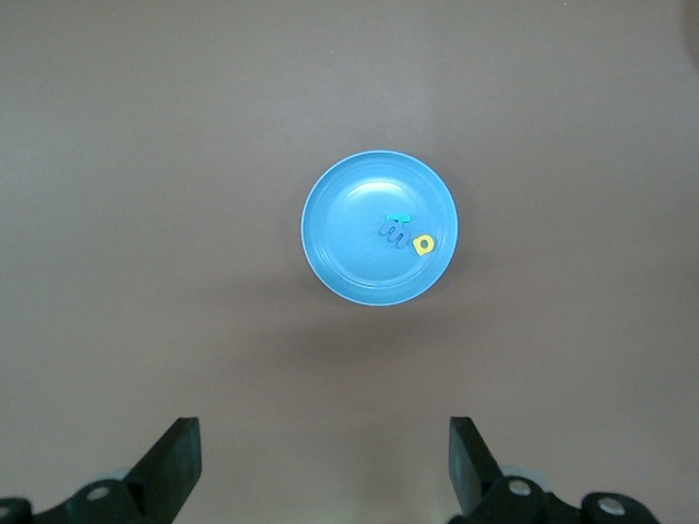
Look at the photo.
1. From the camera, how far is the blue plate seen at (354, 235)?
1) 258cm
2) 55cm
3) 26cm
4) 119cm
2) 55cm
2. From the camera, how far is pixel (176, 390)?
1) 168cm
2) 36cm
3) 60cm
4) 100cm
3) 60cm
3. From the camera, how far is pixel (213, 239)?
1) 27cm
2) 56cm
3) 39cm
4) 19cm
2) 56cm
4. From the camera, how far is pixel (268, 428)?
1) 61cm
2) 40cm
1) 61cm
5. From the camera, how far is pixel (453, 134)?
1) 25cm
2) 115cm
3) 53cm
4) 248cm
3) 53cm
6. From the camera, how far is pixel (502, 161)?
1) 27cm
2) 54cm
2) 54cm
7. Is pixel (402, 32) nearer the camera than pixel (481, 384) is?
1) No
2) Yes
2) Yes
